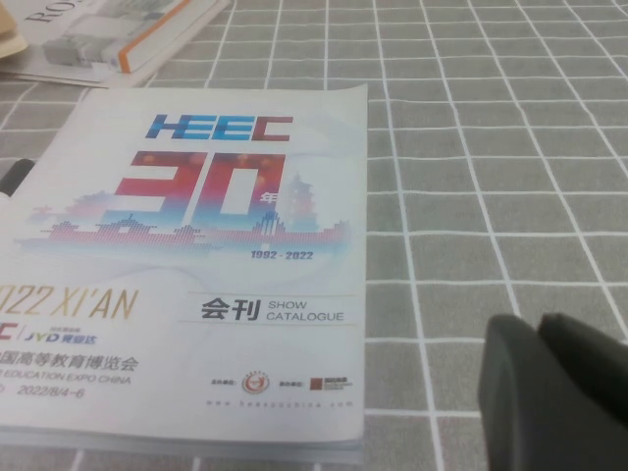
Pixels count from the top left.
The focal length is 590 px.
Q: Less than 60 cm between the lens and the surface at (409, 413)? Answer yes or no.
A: Yes.
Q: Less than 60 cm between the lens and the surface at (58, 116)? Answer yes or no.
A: Yes.
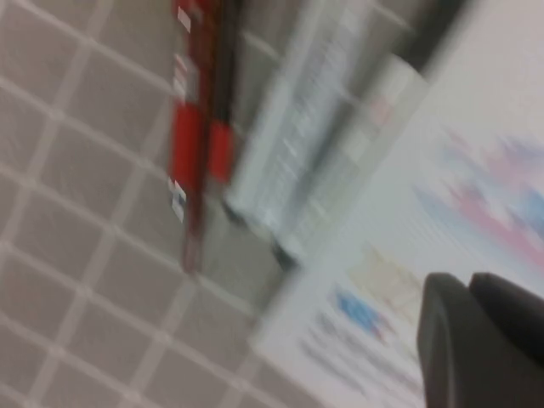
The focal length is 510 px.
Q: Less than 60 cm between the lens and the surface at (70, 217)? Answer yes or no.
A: Yes.
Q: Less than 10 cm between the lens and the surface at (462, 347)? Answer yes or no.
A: Yes.
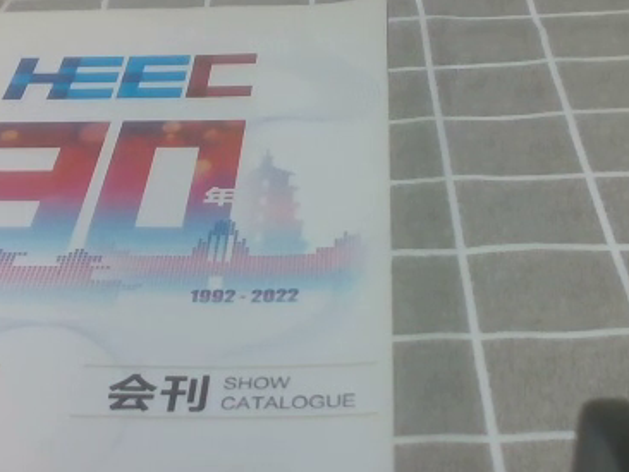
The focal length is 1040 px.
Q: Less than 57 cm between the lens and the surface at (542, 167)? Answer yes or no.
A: Yes.
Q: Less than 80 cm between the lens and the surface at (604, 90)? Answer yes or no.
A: Yes.
